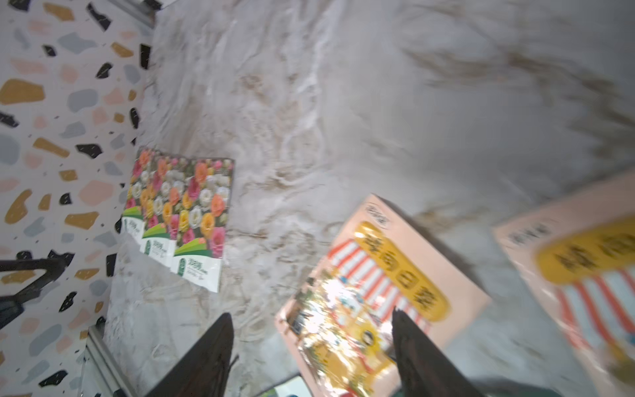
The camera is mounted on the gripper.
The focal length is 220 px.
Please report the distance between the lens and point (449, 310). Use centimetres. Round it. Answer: The camera is 16 cm from point (449, 310).
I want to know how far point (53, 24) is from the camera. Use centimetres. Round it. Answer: About 44 cm.
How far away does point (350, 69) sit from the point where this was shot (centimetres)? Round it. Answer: Estimated at 23 cm.
